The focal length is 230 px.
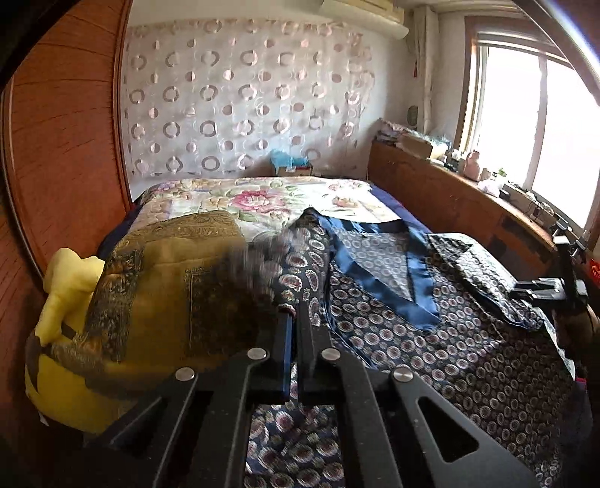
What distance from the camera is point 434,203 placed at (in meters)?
1.511

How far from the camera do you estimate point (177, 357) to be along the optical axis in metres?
0.145

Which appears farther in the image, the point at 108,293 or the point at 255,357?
the point at 108,293

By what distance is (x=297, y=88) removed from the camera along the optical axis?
159.3 centimetres

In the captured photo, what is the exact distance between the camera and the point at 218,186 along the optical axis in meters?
1.202

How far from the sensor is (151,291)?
0.193 m

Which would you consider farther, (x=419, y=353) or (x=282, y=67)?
(x=282, y=67)

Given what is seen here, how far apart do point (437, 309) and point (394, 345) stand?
0.100 meters

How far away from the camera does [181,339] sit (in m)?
0.158

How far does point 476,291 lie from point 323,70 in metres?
2.041

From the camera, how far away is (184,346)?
0.153 meters

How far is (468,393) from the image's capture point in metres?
0.161

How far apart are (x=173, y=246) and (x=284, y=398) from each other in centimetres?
23.2

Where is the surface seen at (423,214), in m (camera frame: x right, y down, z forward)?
(1.036, -0.312, 1.624)

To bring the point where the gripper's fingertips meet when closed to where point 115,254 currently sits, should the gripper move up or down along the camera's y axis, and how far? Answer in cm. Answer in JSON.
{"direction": "up", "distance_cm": 3.4}

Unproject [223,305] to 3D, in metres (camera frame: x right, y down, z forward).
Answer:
(-0.058, 0.043, 0.183)

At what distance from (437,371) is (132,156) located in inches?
89.51

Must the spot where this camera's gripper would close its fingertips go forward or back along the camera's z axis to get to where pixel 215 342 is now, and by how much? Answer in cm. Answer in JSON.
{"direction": "forward", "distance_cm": 2.7}

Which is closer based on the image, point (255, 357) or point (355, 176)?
point (255, 357)

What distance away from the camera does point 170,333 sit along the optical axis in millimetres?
161

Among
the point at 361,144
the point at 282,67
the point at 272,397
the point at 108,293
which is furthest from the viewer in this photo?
the point at 361,144

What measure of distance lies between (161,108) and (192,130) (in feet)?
1.171

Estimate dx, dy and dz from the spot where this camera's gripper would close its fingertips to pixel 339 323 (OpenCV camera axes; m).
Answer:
(0.050, 0.040, 0.110)

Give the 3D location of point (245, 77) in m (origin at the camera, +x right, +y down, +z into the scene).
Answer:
(-0.380, -1.402, 1.437)

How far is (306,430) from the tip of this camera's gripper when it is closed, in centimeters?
10.3

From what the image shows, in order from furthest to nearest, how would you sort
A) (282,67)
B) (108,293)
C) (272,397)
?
1. (282,67)
2. (108,293)
3. (272,397)

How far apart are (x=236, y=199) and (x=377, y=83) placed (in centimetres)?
182.8
